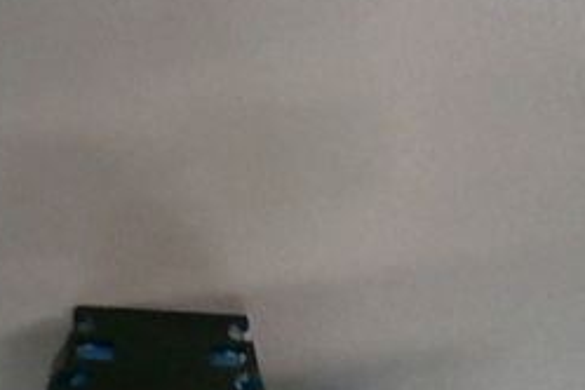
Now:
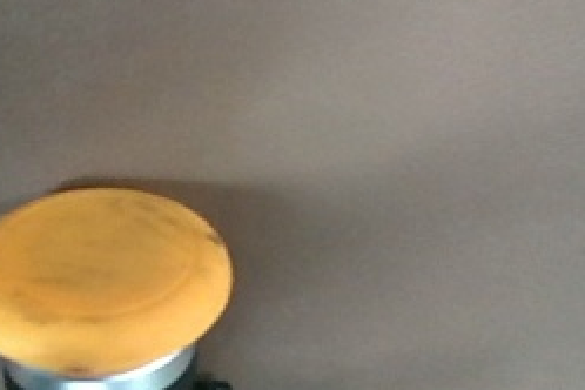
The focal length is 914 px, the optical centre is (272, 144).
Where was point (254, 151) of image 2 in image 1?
out of view
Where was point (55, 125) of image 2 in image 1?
out of view
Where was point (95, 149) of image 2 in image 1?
out of view
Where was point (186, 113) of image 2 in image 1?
out of view
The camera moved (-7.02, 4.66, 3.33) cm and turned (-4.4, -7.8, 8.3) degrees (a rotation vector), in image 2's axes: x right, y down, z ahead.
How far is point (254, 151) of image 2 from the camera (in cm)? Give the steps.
Match in image 1: out of view, so can't triangulate
Depth by eye ≈ 14.6 cm
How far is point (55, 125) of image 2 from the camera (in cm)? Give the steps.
Match in image 1: out of view, so can't triangulate
Depth by eye ≈ 14.2 cm
